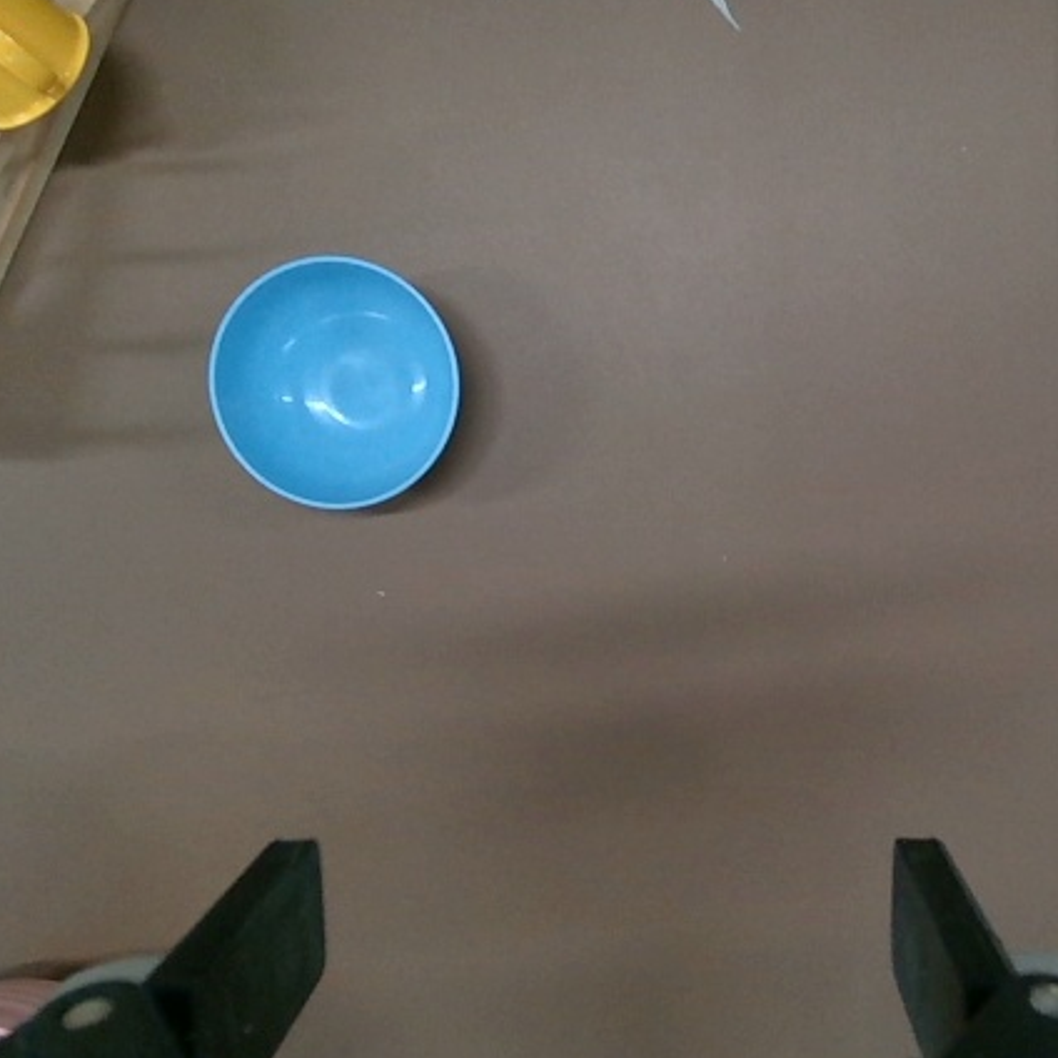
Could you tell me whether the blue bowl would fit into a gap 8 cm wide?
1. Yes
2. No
2
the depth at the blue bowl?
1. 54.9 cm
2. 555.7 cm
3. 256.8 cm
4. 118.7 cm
1
